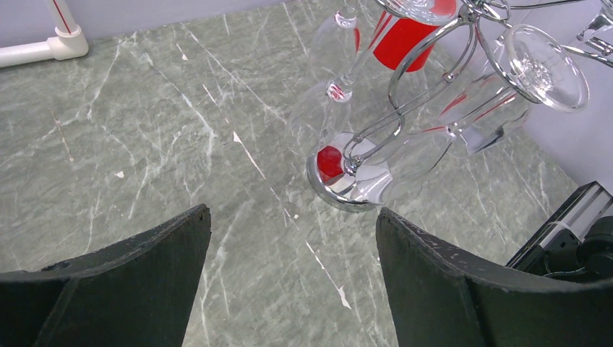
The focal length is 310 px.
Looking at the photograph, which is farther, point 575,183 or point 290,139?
point 575,183

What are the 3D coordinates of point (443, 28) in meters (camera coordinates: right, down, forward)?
(0.127, -0.135, 0.284)

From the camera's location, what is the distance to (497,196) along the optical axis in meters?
0.601

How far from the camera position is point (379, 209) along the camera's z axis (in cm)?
51.9

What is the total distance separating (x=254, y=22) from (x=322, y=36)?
0.360 metres

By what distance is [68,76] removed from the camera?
49.1 cm

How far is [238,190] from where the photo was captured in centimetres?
47.4

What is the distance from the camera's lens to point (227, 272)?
415 mm

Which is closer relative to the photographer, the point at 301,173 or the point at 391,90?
the point at 391,90

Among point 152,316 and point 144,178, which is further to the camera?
point 144,178

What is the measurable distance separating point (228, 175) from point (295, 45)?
0.340 meters

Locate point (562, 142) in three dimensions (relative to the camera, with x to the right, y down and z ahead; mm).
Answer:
(585, -76, 701)

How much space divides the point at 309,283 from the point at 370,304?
0.093 meters

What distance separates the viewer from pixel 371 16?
2.555 feet

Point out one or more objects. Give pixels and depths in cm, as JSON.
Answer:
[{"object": "rack", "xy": [347, 181], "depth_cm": 50.4}]

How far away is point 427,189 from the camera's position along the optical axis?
566mm

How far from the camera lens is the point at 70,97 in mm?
477

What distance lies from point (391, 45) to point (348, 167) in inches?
7.39
